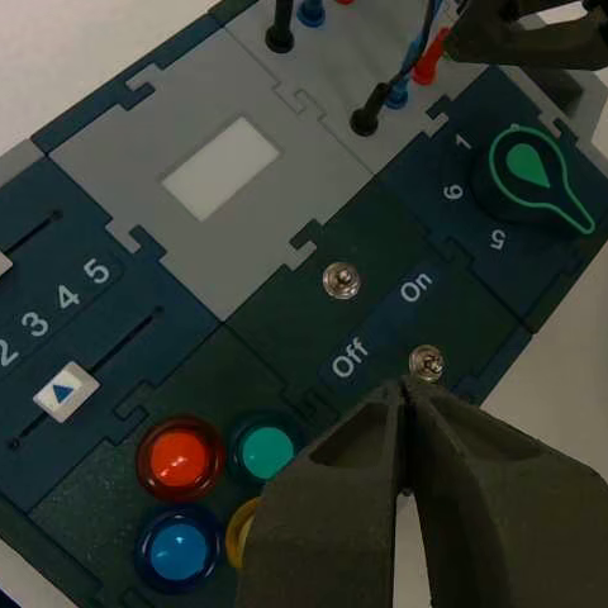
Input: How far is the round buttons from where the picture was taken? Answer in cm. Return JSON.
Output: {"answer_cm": 20.8}
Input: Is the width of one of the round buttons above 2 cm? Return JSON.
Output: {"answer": true}
